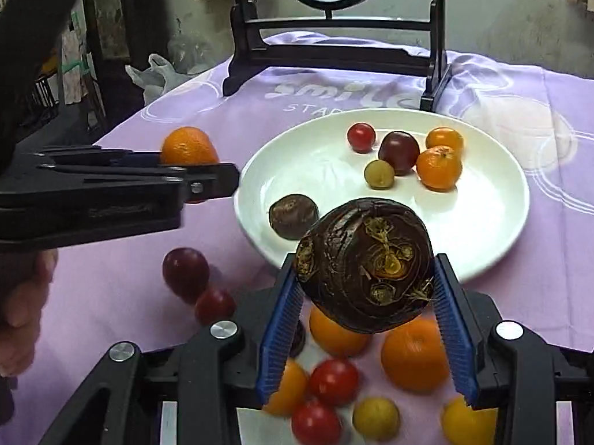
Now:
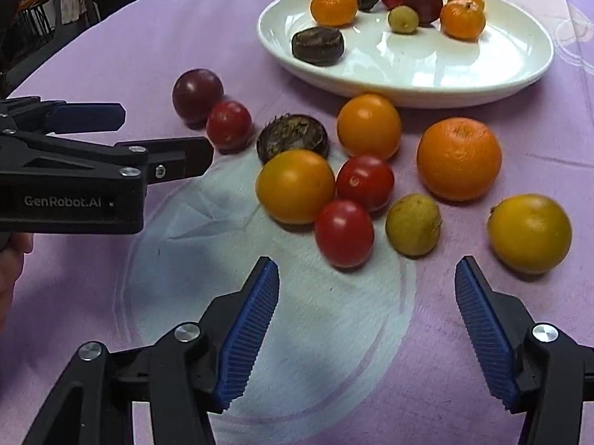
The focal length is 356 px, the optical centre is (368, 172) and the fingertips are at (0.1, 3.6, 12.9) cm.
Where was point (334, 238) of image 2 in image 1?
[306, 436]
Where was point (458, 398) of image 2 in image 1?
out of view
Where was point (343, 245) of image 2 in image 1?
[316, 437]
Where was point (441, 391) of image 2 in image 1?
out of view
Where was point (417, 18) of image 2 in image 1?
[392, 171]
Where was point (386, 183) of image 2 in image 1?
[352, 383]
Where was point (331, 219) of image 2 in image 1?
[303, 422]
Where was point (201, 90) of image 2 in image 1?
[188, 270]
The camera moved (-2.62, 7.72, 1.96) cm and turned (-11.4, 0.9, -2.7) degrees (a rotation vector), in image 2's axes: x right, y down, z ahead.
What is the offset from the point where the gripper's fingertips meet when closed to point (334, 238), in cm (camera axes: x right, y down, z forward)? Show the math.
Same point in image 1: (306, 436)
Lens distortion: too large to triangulate
Estimated depth ≈ 15.2 cm
Right of the camera = (x − centre x) × depth / focal length = (334 − 368) × 15.2 / 356 = -1.5 cm
Down from the camera = (y − centre y) × depth / focal length = (238 − 172) × 15.2 / 356 = 2.8 cm
From the fingertips = (right, down, depth) − fingertips = (-1.5, 2.8, 15.2) − (0.1, 3.6, 12.9) = (-1.6, -0.8, 2.3) cm
Between the fingers? no
